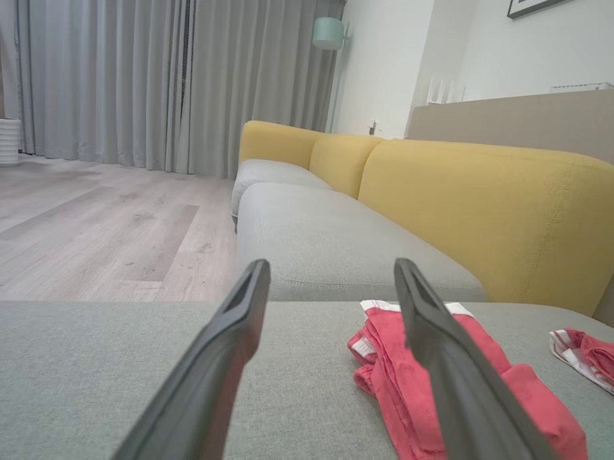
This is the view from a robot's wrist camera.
Question: Given the point at (68, 101) and the point at (311, 443), return the one farther from the camera.
Answer: the point at (68, 101)

Question: Given the point at (300, 78) and the point at (591, 130), return the one farther from the camera.
Answer: the point at (300, 78)

Question: how far away is the point at (122, 32) from the camera in this shot
Answer: 3.11 m

Question: Distance of the point at (306, 34) from the lens?
Answer: 3.45 m

Question: Camera distance of the point at (98, 98)?
Answer: 3.20 m

Question: need distance the point at (311, 443) to the point at (68, 101)
Answer: 3.98 m

Question: Compute the norm of the vector from the point at (306, 34) to the point at (122, 32).
Answer: 1.81 m

